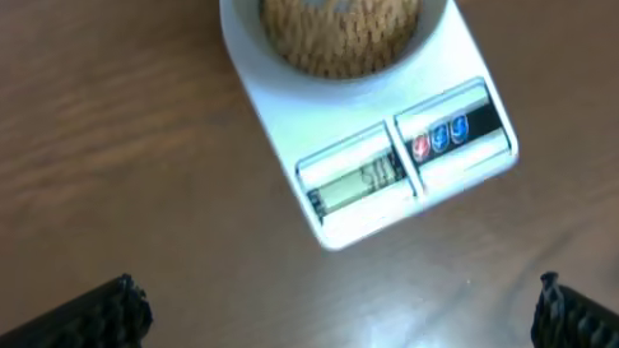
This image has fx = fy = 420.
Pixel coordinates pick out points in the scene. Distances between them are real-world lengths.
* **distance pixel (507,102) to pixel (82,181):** 31.0 centimeters
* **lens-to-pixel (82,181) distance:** 30.8 centimeters
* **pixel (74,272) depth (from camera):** 30.8 centimeters
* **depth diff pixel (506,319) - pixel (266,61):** 6.5 centimeters
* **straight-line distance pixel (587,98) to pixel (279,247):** 24.8 centimeters
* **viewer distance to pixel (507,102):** 28.6 centimeters
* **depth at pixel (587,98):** 28.2 centimeters
